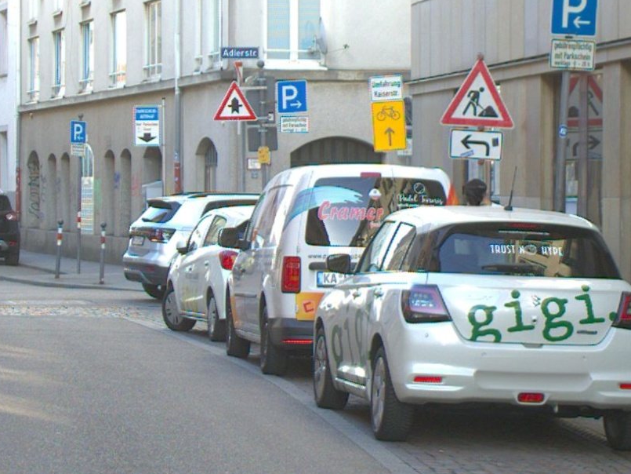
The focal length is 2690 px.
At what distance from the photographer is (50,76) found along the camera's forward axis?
218 ft

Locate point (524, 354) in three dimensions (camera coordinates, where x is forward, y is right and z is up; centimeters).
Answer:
(1645, 127, -71)

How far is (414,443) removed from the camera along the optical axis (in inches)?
663

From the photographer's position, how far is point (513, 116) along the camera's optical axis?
1148 inches

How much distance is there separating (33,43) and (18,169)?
3.93 metres

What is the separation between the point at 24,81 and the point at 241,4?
2288cm

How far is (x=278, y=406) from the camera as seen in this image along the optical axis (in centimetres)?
1924

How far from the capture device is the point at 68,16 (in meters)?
64.2

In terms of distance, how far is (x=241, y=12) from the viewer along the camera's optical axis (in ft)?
156

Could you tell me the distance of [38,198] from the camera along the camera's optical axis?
2646 inches

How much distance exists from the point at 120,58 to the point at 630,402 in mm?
41765

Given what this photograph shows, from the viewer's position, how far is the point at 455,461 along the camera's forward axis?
51.9 feet

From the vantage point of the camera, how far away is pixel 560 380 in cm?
1649

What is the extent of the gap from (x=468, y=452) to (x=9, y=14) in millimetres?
56535

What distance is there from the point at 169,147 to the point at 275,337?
28.9 m

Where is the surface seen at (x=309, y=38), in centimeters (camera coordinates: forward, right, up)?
(4645, -11, 340)

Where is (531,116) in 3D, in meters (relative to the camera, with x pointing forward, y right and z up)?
(29.18, 2.32, 1.29)
